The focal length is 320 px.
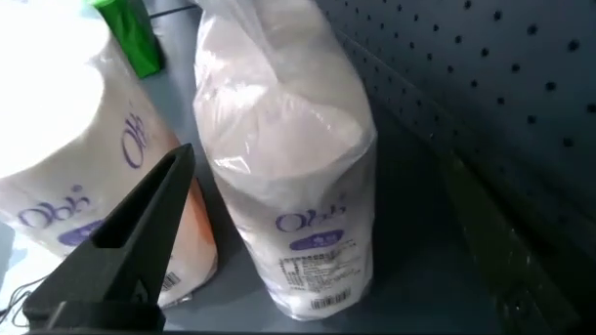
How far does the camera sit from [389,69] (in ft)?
1.11

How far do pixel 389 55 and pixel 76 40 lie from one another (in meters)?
0.27

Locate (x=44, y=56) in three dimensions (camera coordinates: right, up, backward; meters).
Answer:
(-0.146, 0.064, -0.183)

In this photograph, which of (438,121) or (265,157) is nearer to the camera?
(265,157)

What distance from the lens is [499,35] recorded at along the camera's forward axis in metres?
0.22

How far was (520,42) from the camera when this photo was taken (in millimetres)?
208

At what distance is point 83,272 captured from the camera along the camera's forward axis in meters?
0.07

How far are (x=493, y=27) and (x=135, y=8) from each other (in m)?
0.45

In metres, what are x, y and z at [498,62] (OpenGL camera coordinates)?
(0.137, 0.071, -0.225)

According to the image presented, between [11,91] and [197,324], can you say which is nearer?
[11,91]

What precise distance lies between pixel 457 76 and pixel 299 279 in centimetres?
20.0

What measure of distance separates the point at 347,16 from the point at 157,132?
10.53 inches

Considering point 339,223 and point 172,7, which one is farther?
point 172,7

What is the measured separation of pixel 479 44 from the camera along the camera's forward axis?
23.5 centimetres

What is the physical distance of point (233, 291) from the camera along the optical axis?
24.8cm

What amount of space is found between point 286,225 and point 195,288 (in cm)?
15.3

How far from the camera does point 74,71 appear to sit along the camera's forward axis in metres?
0.17

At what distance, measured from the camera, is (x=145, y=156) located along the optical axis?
0.18 metres

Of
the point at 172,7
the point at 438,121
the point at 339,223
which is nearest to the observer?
the point at 339,223

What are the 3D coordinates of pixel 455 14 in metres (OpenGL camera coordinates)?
(0.119, 0.116, -0.248)

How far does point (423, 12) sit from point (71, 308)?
30.6 centimetres

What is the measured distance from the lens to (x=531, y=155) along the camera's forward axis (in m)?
0.22

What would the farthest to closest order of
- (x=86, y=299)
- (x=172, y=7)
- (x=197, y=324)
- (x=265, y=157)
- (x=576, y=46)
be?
(x=172, y=7) > (x=197, y=324) > (x=576, y=46) > (x=265, y=157) > (x=86, y=299)
